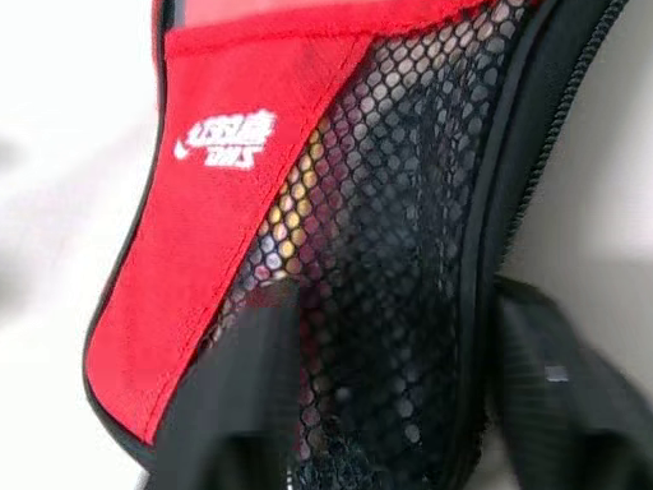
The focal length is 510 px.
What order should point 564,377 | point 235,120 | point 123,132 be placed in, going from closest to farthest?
point 564,377, point 235,120, point 123,132

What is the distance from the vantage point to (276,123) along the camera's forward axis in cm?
12.4

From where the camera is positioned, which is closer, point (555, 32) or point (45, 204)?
point (555, 32)

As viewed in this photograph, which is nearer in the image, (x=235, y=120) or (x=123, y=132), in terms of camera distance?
(x=235, y=120)

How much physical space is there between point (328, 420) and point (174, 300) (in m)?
0.052

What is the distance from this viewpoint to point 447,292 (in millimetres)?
80

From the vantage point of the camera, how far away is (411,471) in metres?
0.083

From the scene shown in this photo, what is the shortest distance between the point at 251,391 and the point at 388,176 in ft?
0.161

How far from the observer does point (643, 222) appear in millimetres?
96

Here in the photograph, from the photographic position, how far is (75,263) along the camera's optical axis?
19.3 centimetres

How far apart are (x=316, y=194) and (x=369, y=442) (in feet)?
0.159

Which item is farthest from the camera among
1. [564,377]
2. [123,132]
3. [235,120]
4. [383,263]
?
[123,132]

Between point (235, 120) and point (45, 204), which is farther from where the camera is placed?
point (45, 204)

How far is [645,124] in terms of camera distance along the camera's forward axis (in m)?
0.099

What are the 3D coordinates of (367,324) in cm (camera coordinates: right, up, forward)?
(0.7, -1.4, 9.0)

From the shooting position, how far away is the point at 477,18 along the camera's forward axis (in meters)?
0.088

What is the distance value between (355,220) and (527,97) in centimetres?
3.7

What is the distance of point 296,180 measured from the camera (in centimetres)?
10.8

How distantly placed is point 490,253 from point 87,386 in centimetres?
12.5

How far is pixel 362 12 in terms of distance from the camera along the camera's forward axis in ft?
0.395

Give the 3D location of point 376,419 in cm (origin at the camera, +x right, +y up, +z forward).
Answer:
(0.9, -3.0, 8.7)

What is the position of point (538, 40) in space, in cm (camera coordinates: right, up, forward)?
(3.5, 3.3, 8.1)

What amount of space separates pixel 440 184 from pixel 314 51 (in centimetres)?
5.8
